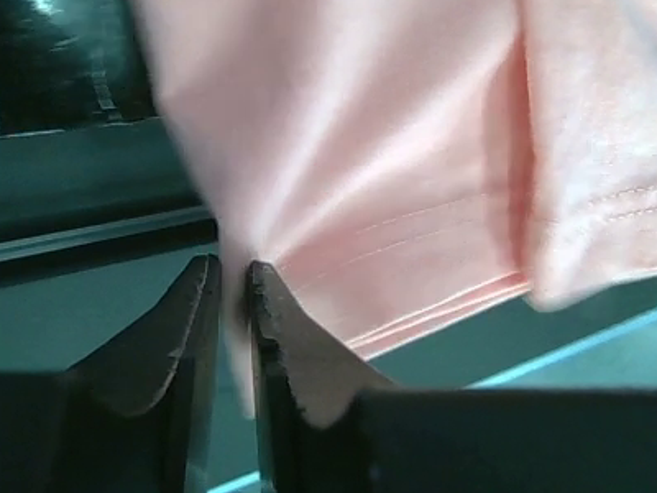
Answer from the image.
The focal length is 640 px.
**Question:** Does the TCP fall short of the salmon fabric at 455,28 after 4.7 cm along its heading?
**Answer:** yes

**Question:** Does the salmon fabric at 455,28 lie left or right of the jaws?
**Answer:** Right!

